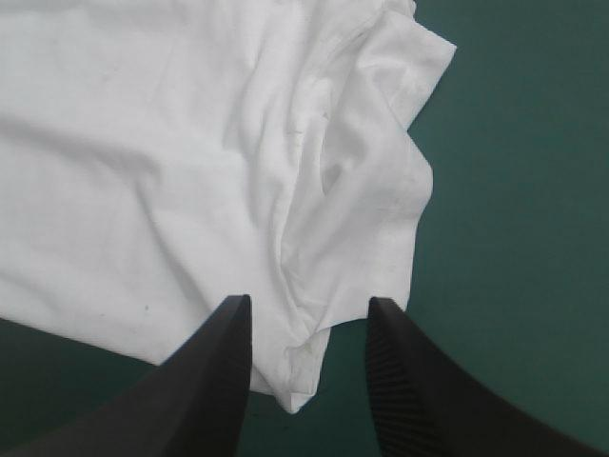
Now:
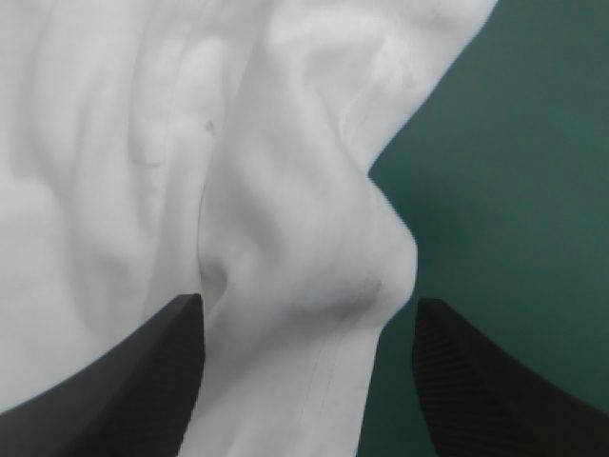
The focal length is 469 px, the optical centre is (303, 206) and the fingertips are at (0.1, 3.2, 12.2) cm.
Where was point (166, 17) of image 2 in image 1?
[307, 68]
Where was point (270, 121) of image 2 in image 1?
[358, 101]
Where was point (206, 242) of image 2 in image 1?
[326, 163]
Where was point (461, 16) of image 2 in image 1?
[439, 58]
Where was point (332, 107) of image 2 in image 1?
[386, 95]
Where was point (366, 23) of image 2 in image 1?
[398, 62]
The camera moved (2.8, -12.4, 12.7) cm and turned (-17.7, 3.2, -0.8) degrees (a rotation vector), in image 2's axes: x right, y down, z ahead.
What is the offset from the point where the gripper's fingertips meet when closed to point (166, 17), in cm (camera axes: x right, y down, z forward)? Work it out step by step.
In image 1: (307, 68)
Lens distortion: small
Corrected for the turn = (307, 68) rotated by (17.7, -3.2, 0.8) degrees = (282, -112)
Parallax in y = -112 - 17 = -129 px
Pixels from centre = -112 - 206 = -318 px
Depth = (focal length × move down - pixels from centre × move ahead) / parallax = (469 × (-12.4) - (-318) × 12.7) / (-129) = (-5815.6 - (-4038.6)) / (-129) = -1777 / (-129) = 13.8 cm
Right of the camera = (x - centre x) × depth / focal length = (166 - 303) × 13.8 / 469 = -4.0 cm
Down from the camera = (y - centre y) × depth / focal length = (17 - 206) × 13.8 / 469 = -5.6 cm
Offset = (right, down, depth) - fingertips = (-4.0, -5.6, 13.8) - (0.1, 3.2, 12.2) = (-4.1, -8.8, 1.6) cm
Is that point where the fingertips would close? no
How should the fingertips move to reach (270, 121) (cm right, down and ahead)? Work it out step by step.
In image 1: (358, 101)
Lens distortion: small
Corrected for the turn = (358, 101) rotated by (17.7, -3.2, 0.8) degrees = (340, -66)
Parallax in y = -66 - 121 = -187 px
Pixels from centre = -66 - 206 = -272 px
Depth = (focal length × move down - pixels from centre × move ahead) / parallax = (469 × (-12.4) - (-272) × 12.7) / (-187) = (-5815.6 - (-3454.4)) / (-187) = -2361.2 / (-187) = 12.6 cm
Right of the camera = (x - centre x) × depth / focal length = (270 - 303) × 12.6 / 469 = -0.9 cm
Down from the camera = (y - centre y) × depth / focal length = (121 - 206) × 12.6 / 469 = -2.3 cm
Offset = (right, down, depth) - fingertips = (-0.9, -2.3, 12.6) - (0.1, 3.2, 12.2) = (-1.0, -5.5, 0.4) cm
Is that point where the fingertips would close? no
